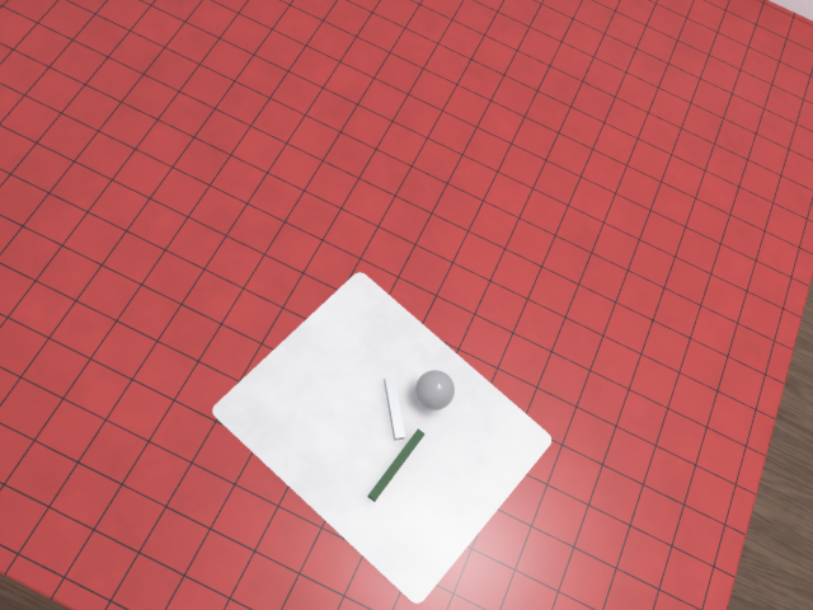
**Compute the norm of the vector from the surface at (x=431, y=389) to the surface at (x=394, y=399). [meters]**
0.046 m.

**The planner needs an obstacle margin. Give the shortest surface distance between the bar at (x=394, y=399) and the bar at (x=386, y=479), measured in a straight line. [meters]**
0.006 m.

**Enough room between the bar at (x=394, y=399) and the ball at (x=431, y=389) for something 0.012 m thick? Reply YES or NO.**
YES.

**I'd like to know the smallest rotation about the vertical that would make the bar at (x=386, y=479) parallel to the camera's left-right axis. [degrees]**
54 degrees.

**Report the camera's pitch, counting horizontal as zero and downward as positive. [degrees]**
64 degrees.

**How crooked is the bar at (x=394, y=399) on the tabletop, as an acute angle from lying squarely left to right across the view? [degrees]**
80 degrees.

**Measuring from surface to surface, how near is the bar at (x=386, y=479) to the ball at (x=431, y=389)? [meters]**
0.023 m.

